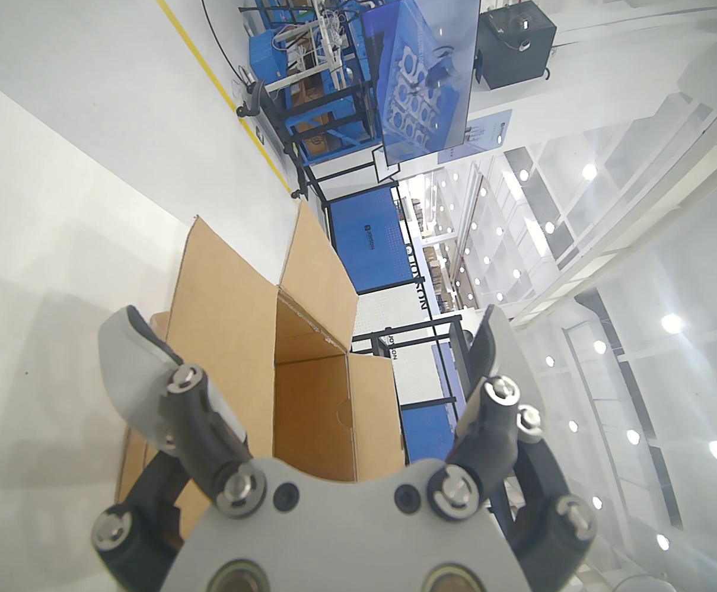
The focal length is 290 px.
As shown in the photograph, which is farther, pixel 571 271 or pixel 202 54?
pixel 571 271

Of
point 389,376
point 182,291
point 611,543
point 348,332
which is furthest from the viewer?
point 611,543

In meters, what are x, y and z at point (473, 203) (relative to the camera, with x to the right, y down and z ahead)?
(2.169, -1.738, 5.382)

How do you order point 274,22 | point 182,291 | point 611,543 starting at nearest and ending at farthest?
point 182,291 → point 274,22 → point 611,543

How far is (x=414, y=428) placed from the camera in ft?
9.621

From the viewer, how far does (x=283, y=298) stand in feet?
1.048

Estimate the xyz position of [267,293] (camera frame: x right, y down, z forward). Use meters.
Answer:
(-0.085, -0.002, 0.261)

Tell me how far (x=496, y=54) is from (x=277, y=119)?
7.756 feet

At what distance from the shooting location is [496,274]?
5.631 m

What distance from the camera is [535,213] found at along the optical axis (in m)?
4.871

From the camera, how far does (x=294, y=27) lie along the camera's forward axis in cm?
269.4

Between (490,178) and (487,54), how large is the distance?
102.16 inches

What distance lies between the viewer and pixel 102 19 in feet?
3.291

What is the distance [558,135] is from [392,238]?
2.499 meters

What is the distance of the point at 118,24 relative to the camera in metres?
1.086

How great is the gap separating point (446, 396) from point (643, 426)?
3.523m

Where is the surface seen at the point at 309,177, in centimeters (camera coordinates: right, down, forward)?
(-58.5, -142.3, 338.6)

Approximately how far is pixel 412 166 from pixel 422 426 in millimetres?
3106

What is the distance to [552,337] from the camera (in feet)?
17.348

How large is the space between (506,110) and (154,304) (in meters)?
4.031

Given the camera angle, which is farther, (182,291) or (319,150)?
(319,150)

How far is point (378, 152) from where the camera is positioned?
312.2cm

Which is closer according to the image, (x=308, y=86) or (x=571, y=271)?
(x=308, y=86)
